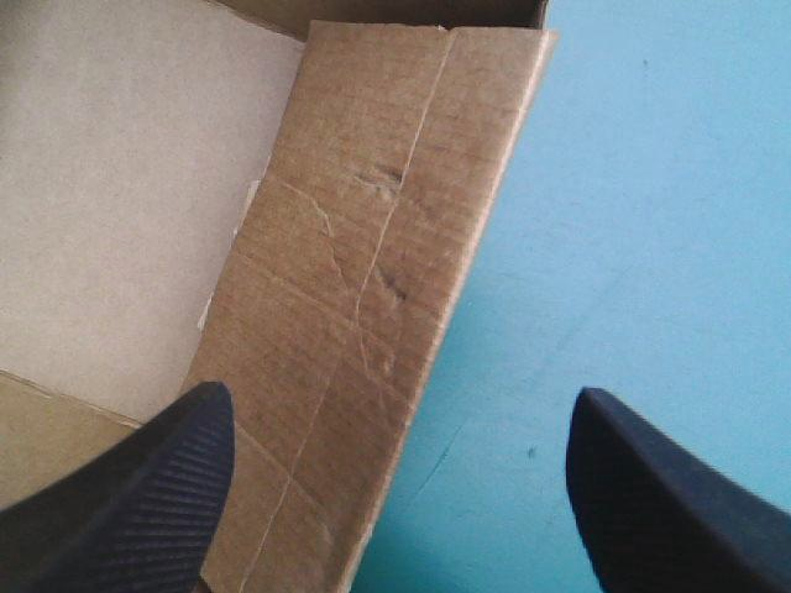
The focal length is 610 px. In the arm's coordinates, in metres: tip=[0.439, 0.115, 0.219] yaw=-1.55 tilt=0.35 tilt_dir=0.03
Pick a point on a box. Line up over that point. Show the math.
Box: at (213, 264)
Spot straight below the gripper: (399, 394)
Gap right in the picture ≈ -0.077 m
Gap up in the picture ≈ 0.031 m
Picture right, in the arm's axes = (cos(yaw), sin(yaw)) = (cos(-1.55), sin(-1.55)) = (0.021, -1.000)
Picture up, in the arm's axes = (-sin(yaw), cos(yaw)) = (1.000, 0.021)
Move = gap right * picture right + gap up * picture up = -0.077 * (0.021, -1.000) + 0.031 * (1.000, 0.021) = (0.029, 0.078) m
Goal = tip + move = (0.439, 0.115) + (0.029, 0.078) = (0.468, 0.193) m
Distance to move = sqrt(0.029^2 + 0.078^2) = 0.083 m
Lined up already (within 0.02 m)? 0.083 >= 0.02, so no
